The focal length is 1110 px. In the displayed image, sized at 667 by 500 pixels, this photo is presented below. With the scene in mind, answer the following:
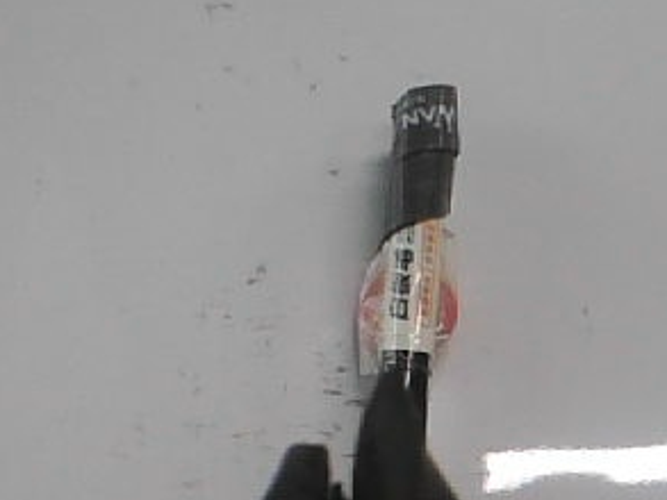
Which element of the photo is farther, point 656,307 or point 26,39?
point 26,39

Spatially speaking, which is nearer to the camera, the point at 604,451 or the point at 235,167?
the point at 604,451

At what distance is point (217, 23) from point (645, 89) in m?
0.141

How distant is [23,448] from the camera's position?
341 mm

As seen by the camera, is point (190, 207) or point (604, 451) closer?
point (604, 451)

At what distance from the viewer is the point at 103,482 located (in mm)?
337

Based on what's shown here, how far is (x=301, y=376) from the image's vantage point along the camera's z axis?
1.121 ft

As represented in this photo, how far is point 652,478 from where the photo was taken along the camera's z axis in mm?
327

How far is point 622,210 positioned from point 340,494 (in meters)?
0.252

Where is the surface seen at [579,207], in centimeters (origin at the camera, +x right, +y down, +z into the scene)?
(7.7, -1.3, 35.0)

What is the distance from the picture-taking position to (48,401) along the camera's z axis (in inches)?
13.58

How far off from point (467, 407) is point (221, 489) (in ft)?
0.255

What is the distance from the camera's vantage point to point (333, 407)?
0.339 m

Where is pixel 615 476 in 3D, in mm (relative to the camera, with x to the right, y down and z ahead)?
(84, 67, 328)

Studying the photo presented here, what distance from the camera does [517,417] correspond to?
0.335m

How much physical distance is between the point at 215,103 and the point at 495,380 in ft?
0.418

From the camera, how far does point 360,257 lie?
350mm

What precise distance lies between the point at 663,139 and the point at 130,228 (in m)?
0.172

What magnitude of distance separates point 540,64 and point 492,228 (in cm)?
5.7

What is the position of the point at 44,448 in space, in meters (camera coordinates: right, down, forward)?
(-0.088, 0.060, 0.341)

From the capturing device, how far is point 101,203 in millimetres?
360
